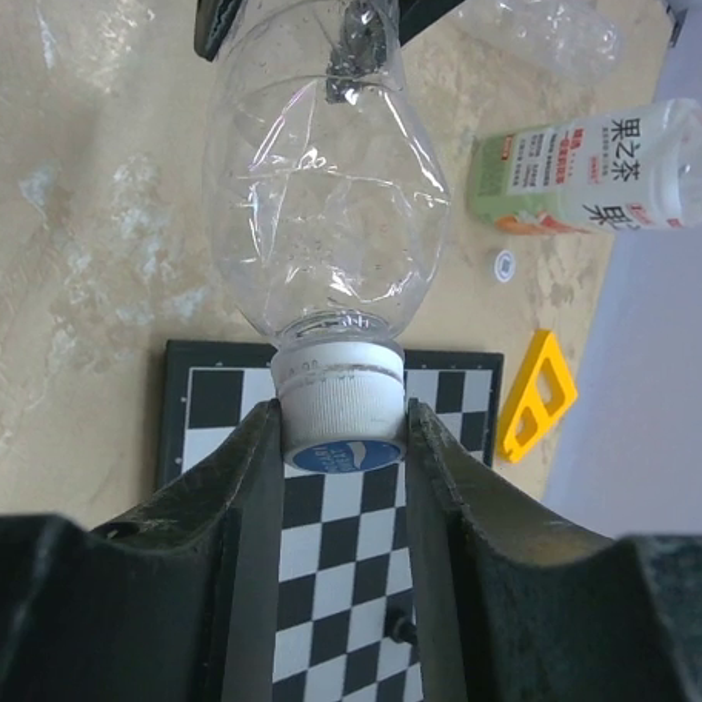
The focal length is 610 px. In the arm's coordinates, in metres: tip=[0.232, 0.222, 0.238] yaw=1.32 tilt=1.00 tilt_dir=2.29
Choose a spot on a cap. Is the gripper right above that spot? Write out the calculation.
Cap: at (337, 388)
Spot straight below the gripper: (64, 342)
Offset right in the picture ~ -0.012 m, after correcting for the viewing angle (in raw pixels, the point is right of the landing spot)
Offset up in the picture ~ 0.009 m, after correcting for the viewing angle (in raw pixels, the point is below the landing spot)
Picture right, in the arm's axes = (cos(yaw), sin(yaw)) = (cos(1.32), sin(1.32)) = (0.248, 0.969)
Picture up, in the arm's axes = (-sin(yaw), cos(yaw)) = (-0.969, 0.248)
Move = offset right * picture right + offset up * picture up = -0.012 * (0.248, 0.969) + 0.009 * (-0.969, 0.248) = (-0.012, -0.009) m
New position = tip + move = (0.232, 0.222) + (-0.012, -0.009) = (0.220, 0.213) m
Distance to move = sqrt((-0.012)**2 + (-0.009)**2) = 0.015 m
Lined up (within 0.02 m)? 0.015 < 0.02, so yes
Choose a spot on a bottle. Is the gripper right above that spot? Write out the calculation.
Bottle: at (328, 196)
Spot straight below the gripper: (64, 342)
Offset right in the picture ~ -0.001 m
Offset up in the picture ~ 0.053 m
Picture right, in the arm's axes = (cos(yaw), sin(yaw)) = (cos(1.32), sin(1.32)) = (0.248, 0.969)
Picture up, in the arm's axes = (-sin(yaw), cos(yaw)) = (-0.969, 0.248)
Move = offset right * picture right + offset up * picture up = -0.001 * (0.248, 0.969) + 0.053 * (-0.969, 0.248) = (-0.052, 0.012) m
New position = tip + move = (0.232, 0.222) + (-0.052, 0.012) = (0.180, 0.234) m
Distance to move = sqrt((-0.052)**2 + 0.012**2) = 0.053 m
Lined up (within 0.02 m)? 0.053 >= 0.02, so no
